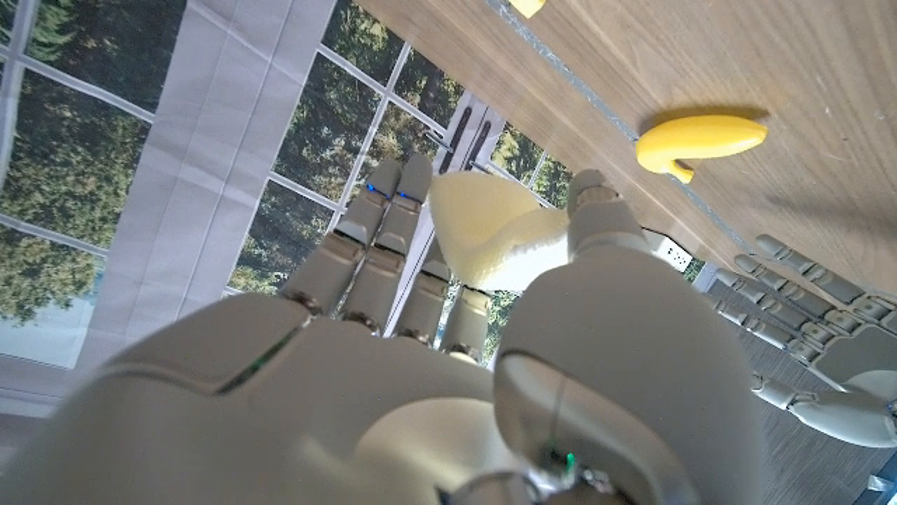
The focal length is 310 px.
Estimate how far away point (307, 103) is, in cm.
49.3
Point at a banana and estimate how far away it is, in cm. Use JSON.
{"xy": [698, 138], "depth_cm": 28.1}
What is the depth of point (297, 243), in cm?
54.5
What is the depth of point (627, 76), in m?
0.298
